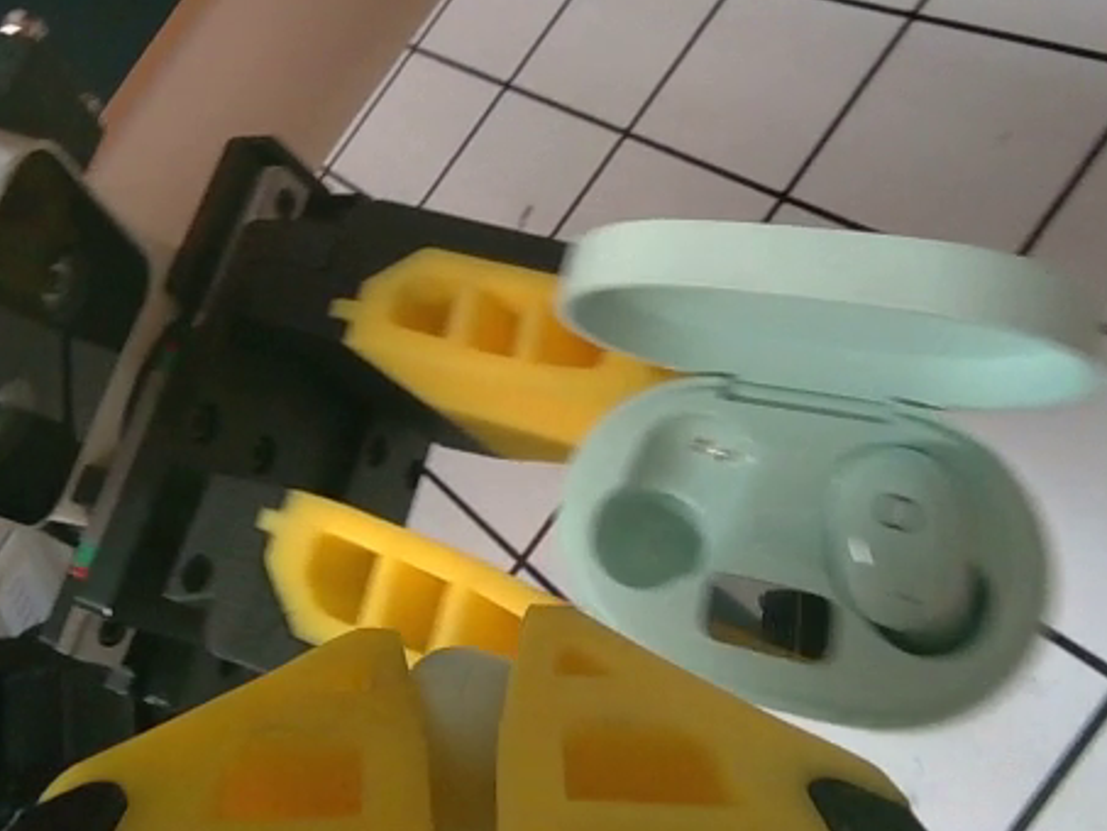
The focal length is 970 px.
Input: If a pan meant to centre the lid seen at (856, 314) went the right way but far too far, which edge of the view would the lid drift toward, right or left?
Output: left
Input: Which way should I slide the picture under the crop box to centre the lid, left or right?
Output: left
